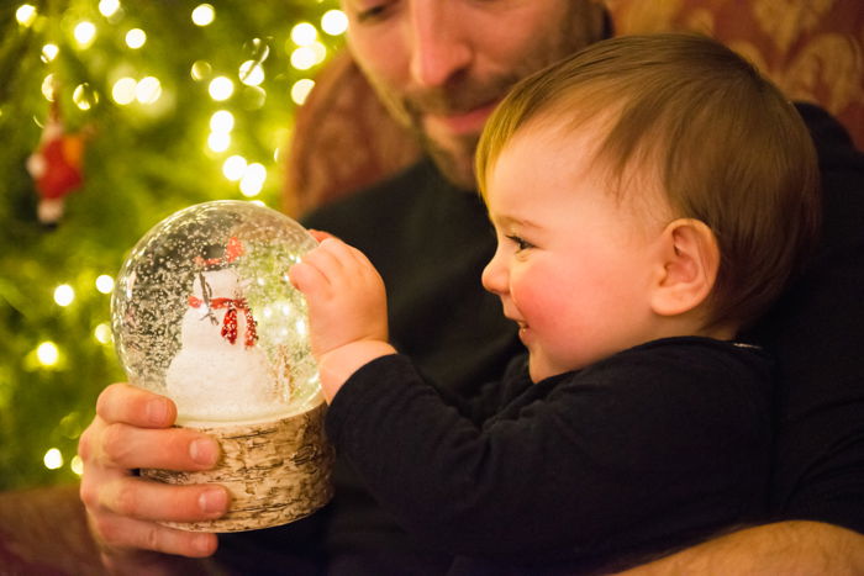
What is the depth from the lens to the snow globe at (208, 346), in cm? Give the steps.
Edge pixels: (206, 202), (231, 533)
Physical size parallel to the image plane: about 35.7 cm
Size in the image = sqrt((231 - 206)^2 + (533 - 202)^2) = 332 px
Focal length: about 860 px
Distance from the camera = focal length * physical size / size in the image = 860 * 35.7 / 332 = 92.5 cm
